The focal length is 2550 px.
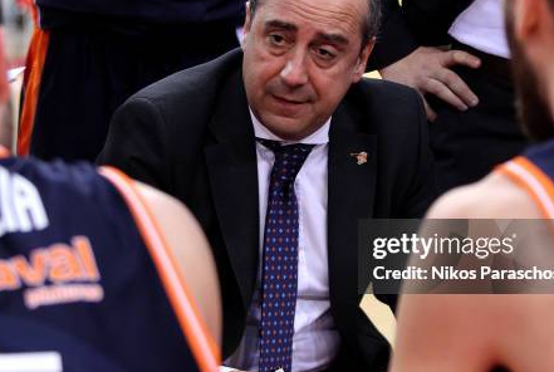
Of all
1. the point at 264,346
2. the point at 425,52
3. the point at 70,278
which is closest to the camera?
the point at 70,278

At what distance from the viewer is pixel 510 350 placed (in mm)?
3144

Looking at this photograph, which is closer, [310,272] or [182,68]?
[310,272]

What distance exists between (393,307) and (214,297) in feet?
7.85

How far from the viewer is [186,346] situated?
311 cm

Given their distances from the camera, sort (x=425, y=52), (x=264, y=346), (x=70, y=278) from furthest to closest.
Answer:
1. (x=425, y=52)
2. (x=264, y=346)
3. (x=70, y=278)

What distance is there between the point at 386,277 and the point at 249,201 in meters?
0.33

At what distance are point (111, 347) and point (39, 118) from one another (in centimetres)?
383

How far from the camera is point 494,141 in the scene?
6.16 metres

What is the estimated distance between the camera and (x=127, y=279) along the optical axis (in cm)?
311

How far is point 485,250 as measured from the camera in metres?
3.29

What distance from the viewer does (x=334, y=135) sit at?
5655 mm

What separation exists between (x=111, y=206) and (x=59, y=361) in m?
0.27

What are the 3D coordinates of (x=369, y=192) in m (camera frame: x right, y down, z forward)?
(0.20, 0.01, 5.52)

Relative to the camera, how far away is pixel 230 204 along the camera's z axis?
5309 mm

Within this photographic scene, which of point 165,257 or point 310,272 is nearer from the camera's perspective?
point 165,257

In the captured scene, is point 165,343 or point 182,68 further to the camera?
point 182,68

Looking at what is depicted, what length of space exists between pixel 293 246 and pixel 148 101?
0.43m

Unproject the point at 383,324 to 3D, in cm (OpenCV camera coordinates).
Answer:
(28, 36, 659)

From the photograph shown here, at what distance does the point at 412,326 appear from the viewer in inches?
128

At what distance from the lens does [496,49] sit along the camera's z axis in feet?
19.9

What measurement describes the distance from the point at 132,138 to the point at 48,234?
2.23m

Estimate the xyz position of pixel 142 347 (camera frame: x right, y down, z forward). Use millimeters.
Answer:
(-163, 196, 3100)
